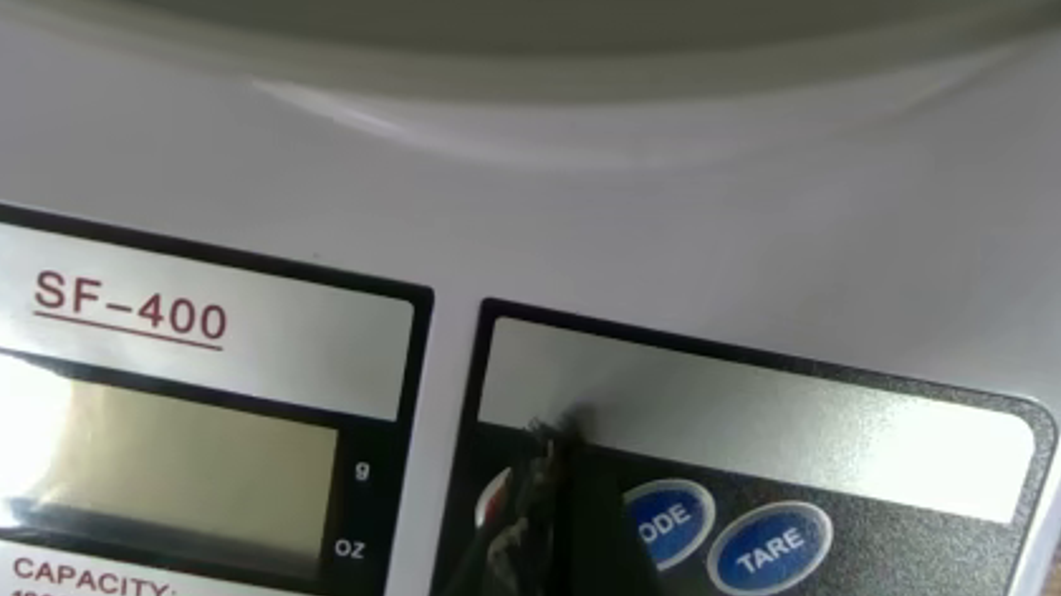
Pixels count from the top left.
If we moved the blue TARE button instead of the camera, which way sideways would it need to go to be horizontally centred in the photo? Left
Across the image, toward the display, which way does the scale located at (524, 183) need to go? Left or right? Left
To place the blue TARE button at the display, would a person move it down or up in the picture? Up
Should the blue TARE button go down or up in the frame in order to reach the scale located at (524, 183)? Up
